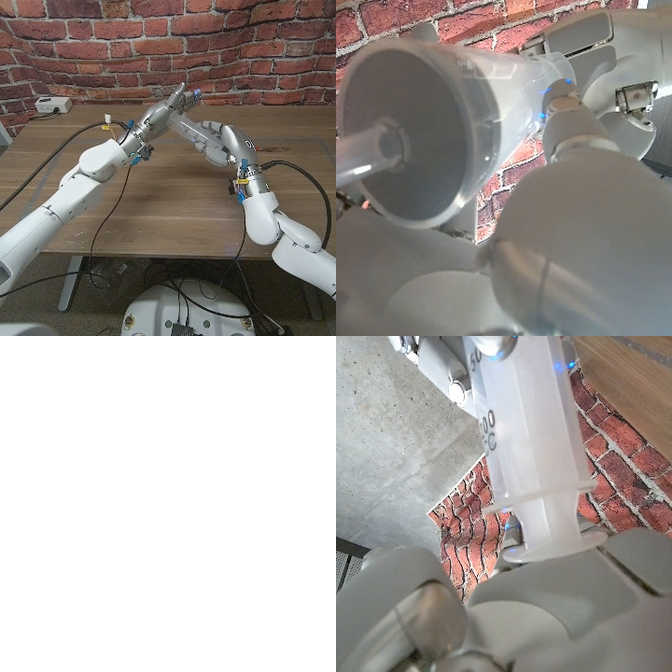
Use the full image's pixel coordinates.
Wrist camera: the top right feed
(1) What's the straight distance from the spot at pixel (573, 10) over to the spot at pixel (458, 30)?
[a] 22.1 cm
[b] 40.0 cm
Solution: b
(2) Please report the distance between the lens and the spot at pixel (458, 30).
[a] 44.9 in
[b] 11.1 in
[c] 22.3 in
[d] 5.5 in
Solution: c
